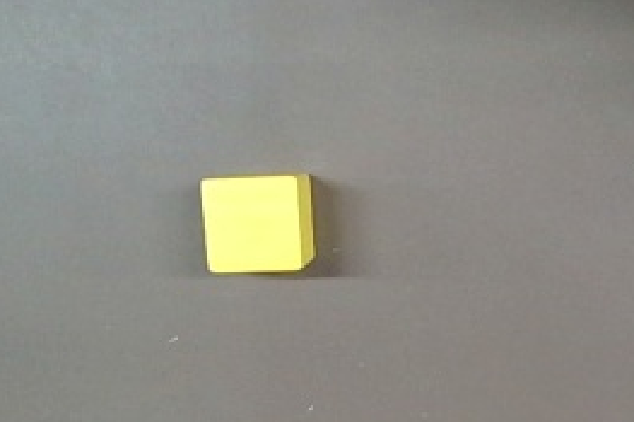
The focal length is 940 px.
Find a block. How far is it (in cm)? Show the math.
Position in the image: (256, 223)
Opposite edges: (260, 174), (260, 273)
Span in the image = 273 - 174 = 99 px
Real span ≈ 5.1 cm
Distance from the camera = focal length · real span / span in the image = 940 · 5.1 / 99 = 48.4 cm
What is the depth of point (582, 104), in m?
0.511
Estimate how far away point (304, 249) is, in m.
0.493
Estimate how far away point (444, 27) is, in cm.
50.6
